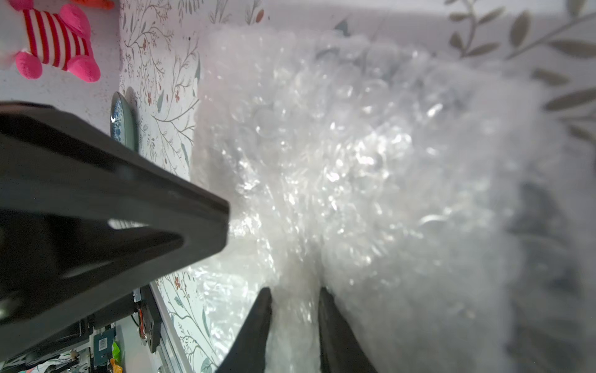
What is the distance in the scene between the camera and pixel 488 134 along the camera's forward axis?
6.3 centimetres

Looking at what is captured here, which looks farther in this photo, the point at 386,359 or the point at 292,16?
the point at 292,16

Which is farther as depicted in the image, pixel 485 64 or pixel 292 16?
pixel 292 16

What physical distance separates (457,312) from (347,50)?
0.335 feet

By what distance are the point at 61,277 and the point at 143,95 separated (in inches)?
13.49

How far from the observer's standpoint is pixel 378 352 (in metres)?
0.087

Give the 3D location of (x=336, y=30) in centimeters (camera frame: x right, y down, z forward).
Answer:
(1.9, -6.4, 9.4)

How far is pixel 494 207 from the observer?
0.063 m

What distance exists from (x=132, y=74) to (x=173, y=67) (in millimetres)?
212

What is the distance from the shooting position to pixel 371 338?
8.8 cm

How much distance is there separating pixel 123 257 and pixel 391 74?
115 mm

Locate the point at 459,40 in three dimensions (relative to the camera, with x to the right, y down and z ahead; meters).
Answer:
(0.052, -0.043, 0.067)

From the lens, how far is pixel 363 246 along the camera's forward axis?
8.7cm

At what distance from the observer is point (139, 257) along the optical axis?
0.243 feet

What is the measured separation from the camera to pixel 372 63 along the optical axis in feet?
0.275

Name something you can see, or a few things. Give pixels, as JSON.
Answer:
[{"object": "grey-teal plate", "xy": [124, 124]}, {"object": "bubble wrap", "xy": [295, 294]}]

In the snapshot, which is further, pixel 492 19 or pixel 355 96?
pixel 355 96

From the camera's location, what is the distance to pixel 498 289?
64 mm
